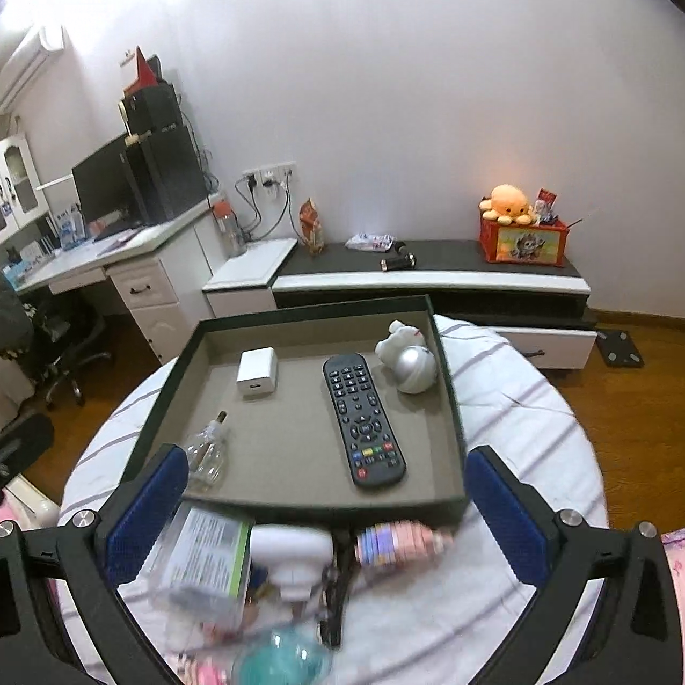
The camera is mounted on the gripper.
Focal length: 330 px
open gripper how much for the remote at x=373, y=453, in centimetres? 4.3 centimetres
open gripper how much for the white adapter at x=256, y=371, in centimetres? 4.4 centimetres
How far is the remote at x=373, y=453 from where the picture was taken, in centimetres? That's 26.6 centimetres.
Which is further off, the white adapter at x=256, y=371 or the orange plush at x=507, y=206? The orange plush.
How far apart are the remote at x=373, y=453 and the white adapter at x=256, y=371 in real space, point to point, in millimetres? approx 158 millimetres
